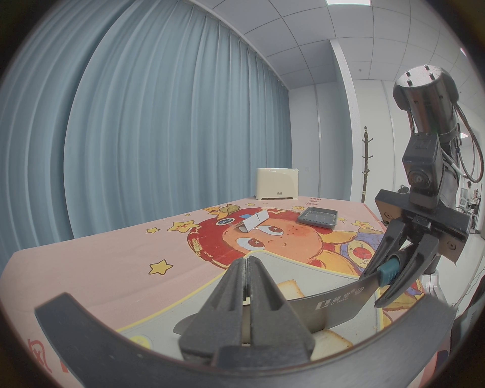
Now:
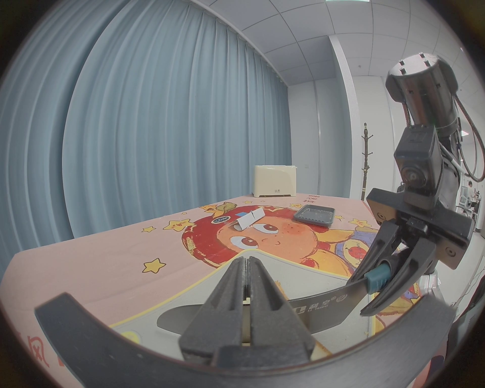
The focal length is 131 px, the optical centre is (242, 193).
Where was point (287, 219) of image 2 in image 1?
[291, 221]
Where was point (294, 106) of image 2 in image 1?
[295, 110]
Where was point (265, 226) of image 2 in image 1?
[270, 227]
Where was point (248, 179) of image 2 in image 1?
[249, 182]
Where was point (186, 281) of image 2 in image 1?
[196, 283]
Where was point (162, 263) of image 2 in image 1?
[169, 265]
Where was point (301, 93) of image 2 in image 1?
[301, 97]
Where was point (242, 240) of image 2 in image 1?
[249, 242]
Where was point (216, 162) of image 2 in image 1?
[218, 165]
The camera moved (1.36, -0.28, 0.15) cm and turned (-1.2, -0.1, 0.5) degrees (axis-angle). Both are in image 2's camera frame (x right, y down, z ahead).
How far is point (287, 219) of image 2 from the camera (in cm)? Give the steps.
Match in image 1: (291, 221)
Lens distortion: small
Without the rotation = (291, 221) rotated by (1.2, 0.1, -0.5) degrees = (291, 218)
Disparity in x = 291 - 287 = 4 px, too small to triangulate
Estimated depth ≈ 36.3 cm
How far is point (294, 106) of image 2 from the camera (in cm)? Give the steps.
Match in image 1: (295, 110)
Lens distortion: too large to triangulate
Estimated depth ≈ 261.5 cm
